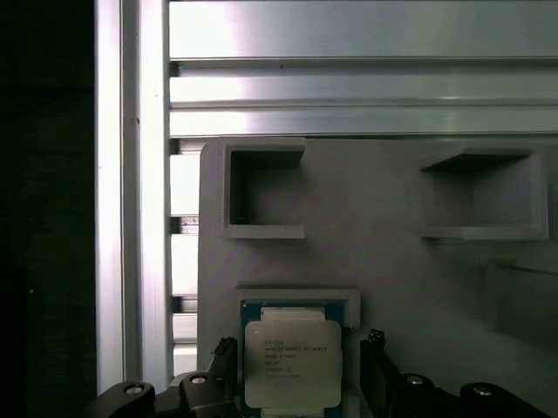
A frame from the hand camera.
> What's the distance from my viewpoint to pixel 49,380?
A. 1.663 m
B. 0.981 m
B. 0.981 m
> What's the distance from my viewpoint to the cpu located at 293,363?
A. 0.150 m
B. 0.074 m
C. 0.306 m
A. 0.150 m
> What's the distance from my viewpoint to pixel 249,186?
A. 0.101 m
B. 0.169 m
B. 0.169 m
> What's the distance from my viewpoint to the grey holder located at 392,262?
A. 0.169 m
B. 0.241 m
A. 0.169 m
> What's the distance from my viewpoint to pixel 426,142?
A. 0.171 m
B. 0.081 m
A. 0.171 m
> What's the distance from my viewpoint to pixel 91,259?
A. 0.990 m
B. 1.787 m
A. 0.990 m
